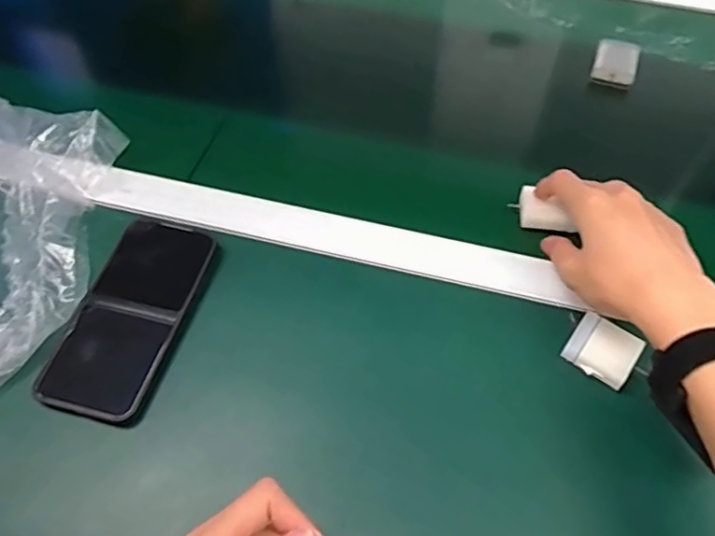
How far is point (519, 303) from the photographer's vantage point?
476mm

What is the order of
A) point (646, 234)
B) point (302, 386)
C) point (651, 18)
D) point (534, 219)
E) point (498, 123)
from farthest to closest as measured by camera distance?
point (498, 123)
point (651, 18)
point (534, 219)
point (302, 386)
point (646, 234)

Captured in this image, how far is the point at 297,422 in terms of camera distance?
450 mm

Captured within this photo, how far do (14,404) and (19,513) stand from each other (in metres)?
0.075

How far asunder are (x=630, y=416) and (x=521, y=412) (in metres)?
0.075

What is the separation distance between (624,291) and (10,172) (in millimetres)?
504

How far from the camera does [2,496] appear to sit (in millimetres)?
416

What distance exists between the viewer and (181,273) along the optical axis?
50.0cm

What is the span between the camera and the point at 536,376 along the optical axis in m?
0.455

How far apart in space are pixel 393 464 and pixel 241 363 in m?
0.133

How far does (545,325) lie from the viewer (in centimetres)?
46.8

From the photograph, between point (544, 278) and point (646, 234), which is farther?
point (544, 278)

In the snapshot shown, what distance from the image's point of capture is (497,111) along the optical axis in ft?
6.077

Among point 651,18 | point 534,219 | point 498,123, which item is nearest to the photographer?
point 534,219

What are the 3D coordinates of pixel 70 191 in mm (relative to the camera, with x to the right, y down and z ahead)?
(-248, -66, 547)

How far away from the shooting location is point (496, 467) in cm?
43.3

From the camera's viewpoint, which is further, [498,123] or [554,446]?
[498,123]

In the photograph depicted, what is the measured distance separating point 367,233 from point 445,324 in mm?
97

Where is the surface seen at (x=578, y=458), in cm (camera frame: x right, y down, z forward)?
(15.3, 13.2, 42.3)

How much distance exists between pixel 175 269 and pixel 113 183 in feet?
0.378

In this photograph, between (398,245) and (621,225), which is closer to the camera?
(621,225)

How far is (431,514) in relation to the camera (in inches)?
16.74

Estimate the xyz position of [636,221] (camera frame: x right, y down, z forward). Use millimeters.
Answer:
(191, -32, 416)
